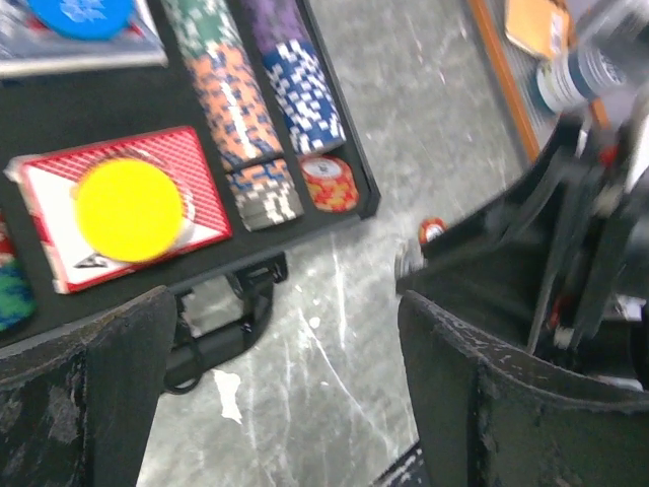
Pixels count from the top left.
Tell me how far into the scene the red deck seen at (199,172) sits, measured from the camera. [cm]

24.1cm

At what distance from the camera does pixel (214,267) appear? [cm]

24.5cm

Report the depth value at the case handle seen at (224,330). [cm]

27.5cm

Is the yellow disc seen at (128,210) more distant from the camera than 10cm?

Yes

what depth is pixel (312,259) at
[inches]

13.5in

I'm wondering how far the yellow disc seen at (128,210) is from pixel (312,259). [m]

0.164m

